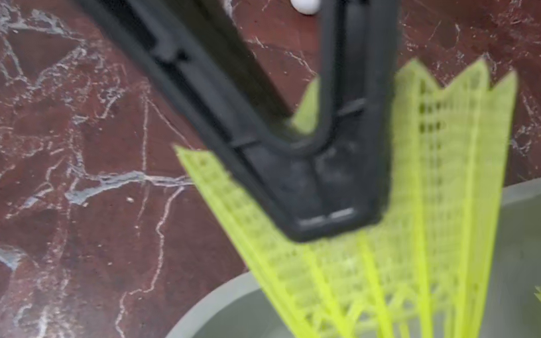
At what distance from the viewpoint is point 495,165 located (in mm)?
78

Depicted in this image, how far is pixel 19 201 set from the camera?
297mm

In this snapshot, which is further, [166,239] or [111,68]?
[111,68]

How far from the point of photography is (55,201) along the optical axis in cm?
29.5

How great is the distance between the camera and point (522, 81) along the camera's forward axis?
309 millimetres

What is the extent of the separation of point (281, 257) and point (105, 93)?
0.270 m

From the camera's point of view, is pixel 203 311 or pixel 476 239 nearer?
pixel 476 239

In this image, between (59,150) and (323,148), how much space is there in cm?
27.8

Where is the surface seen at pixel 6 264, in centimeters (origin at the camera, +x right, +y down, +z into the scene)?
(-13.3, 4.7, 28.0)

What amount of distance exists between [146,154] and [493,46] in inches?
10.36

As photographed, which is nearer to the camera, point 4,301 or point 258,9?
point 4,301

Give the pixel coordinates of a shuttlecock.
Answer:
[402, 305]

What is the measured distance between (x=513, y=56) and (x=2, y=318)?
359 mm

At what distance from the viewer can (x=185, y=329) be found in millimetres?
191

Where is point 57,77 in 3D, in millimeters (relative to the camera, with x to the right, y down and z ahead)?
(-132, -56, 338)

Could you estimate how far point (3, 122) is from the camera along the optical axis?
324mm

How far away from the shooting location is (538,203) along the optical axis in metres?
0.205

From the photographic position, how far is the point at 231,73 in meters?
0.066
